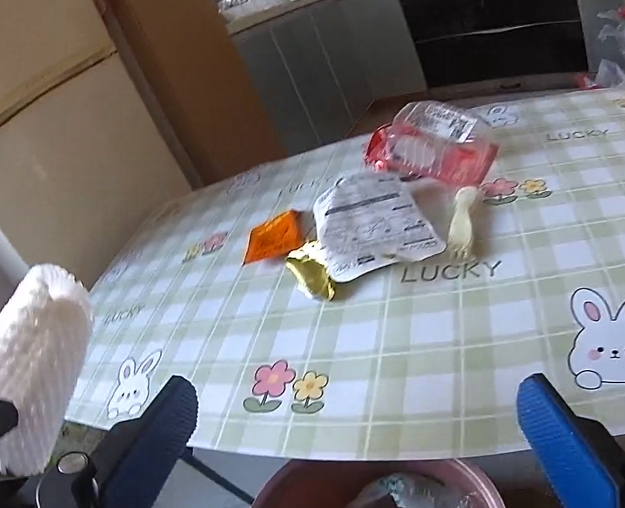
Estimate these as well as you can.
Camera-to-pixel (129, 69) range? Round it. Spell it out.
Answer: Eighty-six centimetres
What distance separates pixel (410, 304) from the camera? Round it. Spell it out.
Answer: Thirty-four centimetres
What's the distance to the checked bench located at (488, 360) from the camera position? Round it. Spell it out.
Answer: Twenty-seven centimetres
Pixel (612, 356) is how far from the camera? Round it. Spell it out.
Answer: Twenty-two centimetres
Would you say pixel (510, 302) or pixel (346, 198) is farther from the camera?
Answer: Pixel (346, 198)
